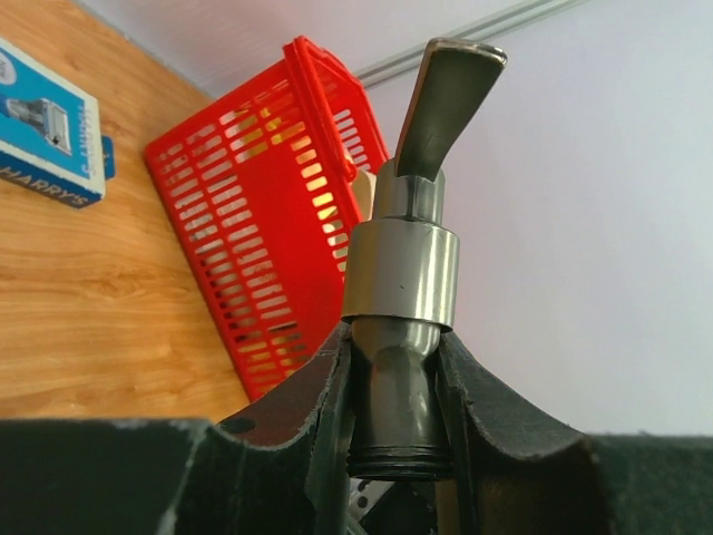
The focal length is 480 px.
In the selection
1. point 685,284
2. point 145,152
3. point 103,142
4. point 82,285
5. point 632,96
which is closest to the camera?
point 82,285

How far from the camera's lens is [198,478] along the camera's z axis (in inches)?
1.44

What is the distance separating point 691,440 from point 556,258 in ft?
2.75

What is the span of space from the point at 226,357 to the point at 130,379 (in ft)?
0.54

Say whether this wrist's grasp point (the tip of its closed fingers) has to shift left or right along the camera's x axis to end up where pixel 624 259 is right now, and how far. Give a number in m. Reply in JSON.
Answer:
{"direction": "right", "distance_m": 0.439}

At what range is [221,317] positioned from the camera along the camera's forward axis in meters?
0.62

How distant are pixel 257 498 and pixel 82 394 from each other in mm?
434

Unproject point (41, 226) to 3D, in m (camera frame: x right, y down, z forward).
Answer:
(-0.270, -0.035, 0.437)

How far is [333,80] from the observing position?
68.6 cm

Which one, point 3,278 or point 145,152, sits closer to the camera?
point 3,278

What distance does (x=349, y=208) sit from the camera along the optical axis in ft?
1.71

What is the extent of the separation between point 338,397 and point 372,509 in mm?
198

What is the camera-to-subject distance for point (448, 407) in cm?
9.7

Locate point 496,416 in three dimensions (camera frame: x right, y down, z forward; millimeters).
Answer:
(23, 25, 78)

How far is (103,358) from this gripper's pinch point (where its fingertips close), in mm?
388

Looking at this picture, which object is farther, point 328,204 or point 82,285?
point 328,204

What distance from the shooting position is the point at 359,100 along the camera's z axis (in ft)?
2.57

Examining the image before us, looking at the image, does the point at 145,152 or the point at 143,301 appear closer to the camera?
the point at 143,301

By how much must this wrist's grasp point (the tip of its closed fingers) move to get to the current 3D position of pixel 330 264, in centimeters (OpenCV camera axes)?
(-4.0, -2.2, 40.2)

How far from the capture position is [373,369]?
0.12 m

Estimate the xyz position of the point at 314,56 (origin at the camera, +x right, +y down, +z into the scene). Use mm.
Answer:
(-47, -245, 565)

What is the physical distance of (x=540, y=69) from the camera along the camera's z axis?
0.84 metres

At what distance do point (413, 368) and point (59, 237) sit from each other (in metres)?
0.44

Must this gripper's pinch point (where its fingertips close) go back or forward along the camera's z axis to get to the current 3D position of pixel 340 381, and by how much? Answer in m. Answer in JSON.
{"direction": "back", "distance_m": 0.050}

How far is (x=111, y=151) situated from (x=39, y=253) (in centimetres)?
13.6

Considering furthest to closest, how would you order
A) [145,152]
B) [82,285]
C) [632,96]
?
[632,96], [145,152], [82,285]

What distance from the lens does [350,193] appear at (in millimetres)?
516
